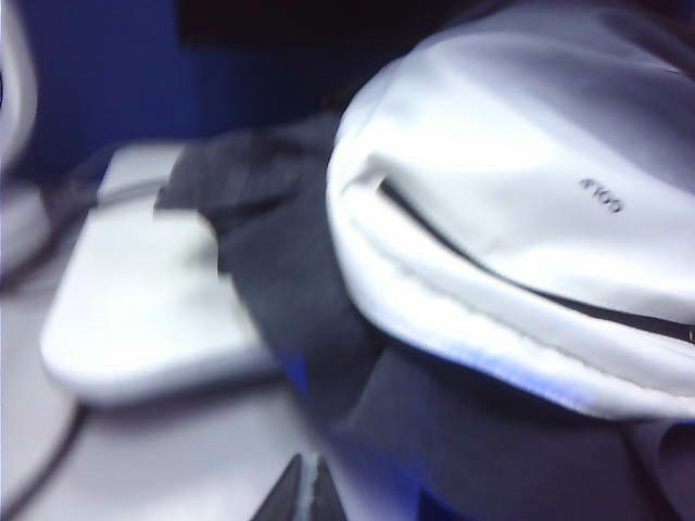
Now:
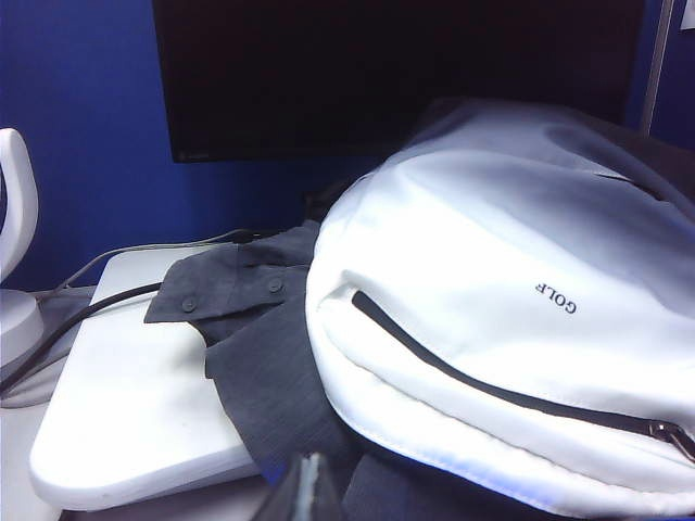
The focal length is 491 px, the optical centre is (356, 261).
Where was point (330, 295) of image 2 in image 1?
[356, 180]
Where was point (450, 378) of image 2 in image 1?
[481, 274]
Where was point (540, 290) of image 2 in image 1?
[583, 186]
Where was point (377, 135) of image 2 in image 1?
[402, 27]
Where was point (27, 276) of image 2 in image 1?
[28, 172]
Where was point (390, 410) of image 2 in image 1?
[417, 303]
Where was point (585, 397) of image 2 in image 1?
[624, 300]
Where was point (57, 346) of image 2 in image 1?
[61, 240]
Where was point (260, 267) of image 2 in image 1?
[275, 157]
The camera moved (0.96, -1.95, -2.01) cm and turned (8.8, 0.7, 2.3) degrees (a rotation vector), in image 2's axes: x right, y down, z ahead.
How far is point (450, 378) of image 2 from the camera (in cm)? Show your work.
Match in image 1: (481, 274)
Lens distortion: small
Corrected for the turn = (481, 274) rotated by (-8.8, -0.7, -2.3) degrees = (478, 345)
Parallax in y = 345 - 378 = -33 px
Pixels from centre = 345 - 261 = 84 px
Depth = (focal length * move down - pixels from centre * move ahead) / parallax = (491 * (-1.95) - 84 * (-2.01)) / (-33) = (-957.45 - (-168.84)) / (-33) = -788.61 / (-33) = 23.9 cm
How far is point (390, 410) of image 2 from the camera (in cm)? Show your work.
Match in image 1: (417, 303)
Lens distortion: small
Corrected for the turn = (417, 303) rotated by (-8.8, -0.7, -2.3) degrees = (416, 378)
Parallax in y = 378 - 410 = -32 px
Pixels from centre = 378 - 261 = 117 px
Depth = (focal length * move down - pixels from centre * move ahead) / parallax = (491 * (-1.95) - 117 * (-2.01)) / (-32) = (-957.45 - (-235.17)) / (-32) = -722.28 / (-32) = 22.6 cm
